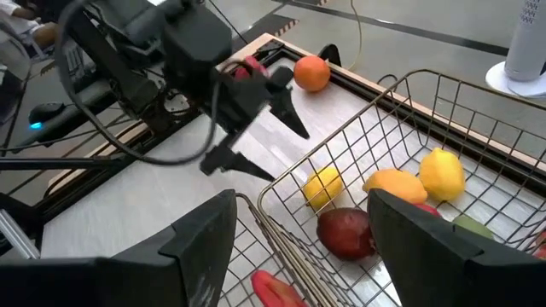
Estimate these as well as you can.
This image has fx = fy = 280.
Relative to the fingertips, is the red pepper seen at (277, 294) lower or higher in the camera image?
Lower

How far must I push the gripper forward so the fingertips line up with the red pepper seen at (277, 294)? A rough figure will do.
Approx. 7 inches

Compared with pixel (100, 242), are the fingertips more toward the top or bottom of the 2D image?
Top

